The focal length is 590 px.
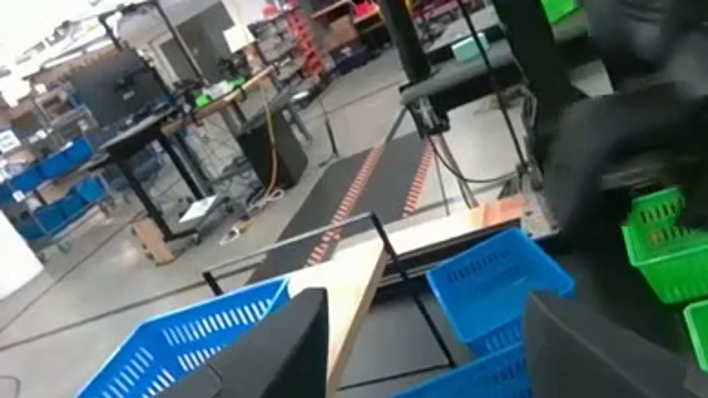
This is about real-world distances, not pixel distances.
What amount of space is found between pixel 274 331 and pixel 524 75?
1.823 ft

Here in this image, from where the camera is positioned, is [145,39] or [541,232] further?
[145,39]

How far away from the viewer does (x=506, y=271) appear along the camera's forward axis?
0.65 m

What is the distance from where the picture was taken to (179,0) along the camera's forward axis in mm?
4676

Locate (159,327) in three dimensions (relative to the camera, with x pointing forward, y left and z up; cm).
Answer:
(49.4, 16.1, -10.7)

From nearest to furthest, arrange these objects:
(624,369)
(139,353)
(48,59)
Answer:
1. (624,369)
2. (139,353)
3. (48,59)

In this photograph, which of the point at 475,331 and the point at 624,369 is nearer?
the point at 624,369

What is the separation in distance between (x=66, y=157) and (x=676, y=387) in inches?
206.08

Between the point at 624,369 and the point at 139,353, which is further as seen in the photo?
the point at 139,353

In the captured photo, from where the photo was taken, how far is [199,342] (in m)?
0.49

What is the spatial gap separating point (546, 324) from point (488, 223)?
0.71 m

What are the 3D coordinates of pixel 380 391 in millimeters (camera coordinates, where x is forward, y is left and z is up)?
(608, -28, -200)

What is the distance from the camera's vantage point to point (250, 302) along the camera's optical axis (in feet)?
1.53

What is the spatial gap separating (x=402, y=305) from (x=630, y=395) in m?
0.68

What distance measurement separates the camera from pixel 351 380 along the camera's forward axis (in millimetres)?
649

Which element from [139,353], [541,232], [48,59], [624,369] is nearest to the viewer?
[624,369]

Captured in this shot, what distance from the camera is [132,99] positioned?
400.4 centimetres

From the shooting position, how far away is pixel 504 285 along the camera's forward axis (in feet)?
2.13

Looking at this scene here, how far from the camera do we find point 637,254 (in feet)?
1.78

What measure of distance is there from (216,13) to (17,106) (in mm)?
1682

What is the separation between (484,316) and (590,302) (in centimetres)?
10.9

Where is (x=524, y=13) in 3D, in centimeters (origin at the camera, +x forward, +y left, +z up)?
(56.7, -16.5, 17.9)

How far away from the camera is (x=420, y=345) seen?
25.54 inches
